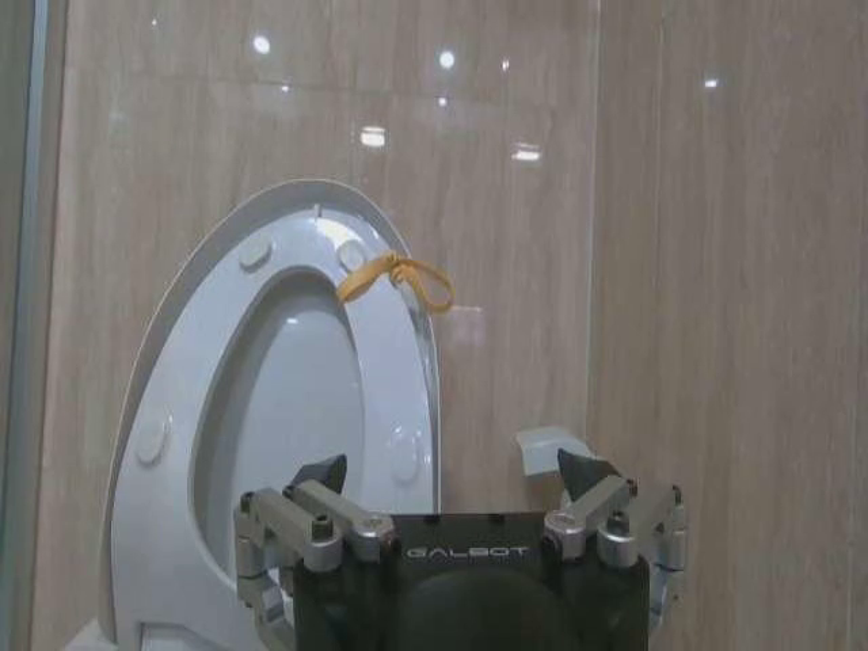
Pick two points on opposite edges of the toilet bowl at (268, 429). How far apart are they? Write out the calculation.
Physical size ≈ 37.8 cm
Opposite edges: (127, 398), (438, 468)
Size in pixels = √((438 - 127)² + (468 - 398)²) = 319 px
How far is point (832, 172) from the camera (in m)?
0.27
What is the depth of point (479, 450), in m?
0.66
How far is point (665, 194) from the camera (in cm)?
49.1
